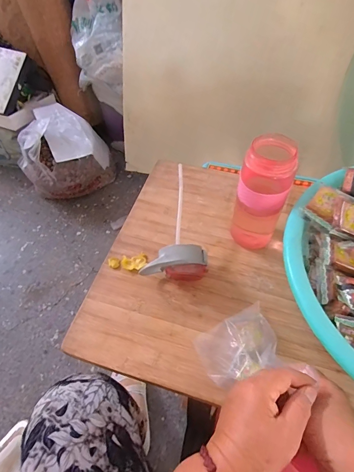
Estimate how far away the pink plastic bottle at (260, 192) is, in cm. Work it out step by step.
Opposite edges: (279, 135), (244, 248)
True size ~ 18.4 cm
Size in pixels = sqrt((279 - 244)**2 + (248 - 135)**2) = 118 px
Focal length ~ 310 px
Depth = focal length * true size / size in pixels = 310 * 18.4 / 118 = 48.3 cm
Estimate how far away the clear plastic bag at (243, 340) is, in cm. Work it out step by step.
Opposite edges: (203, 366), (273, 331)
True size ~ 10.6 cm
Size in pixels = sqrt((273 - 203)**2 + (366 - 331)**2) = 78 px
Depth = focal length * true size / size in pixels = 310 * 10.6 / 78 = 42.1 cm
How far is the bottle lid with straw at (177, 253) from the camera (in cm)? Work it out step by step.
Opposite edges: (181, 165), (141, 274)
True size ~ 20.0 cm
Size in pixels = sqrt((181 - 141)**2 + (274 - 165)**2) = 116 px
Depth = focal length * true size / size in pixels = 310 * 20.0 / 116 = 53.4 cm
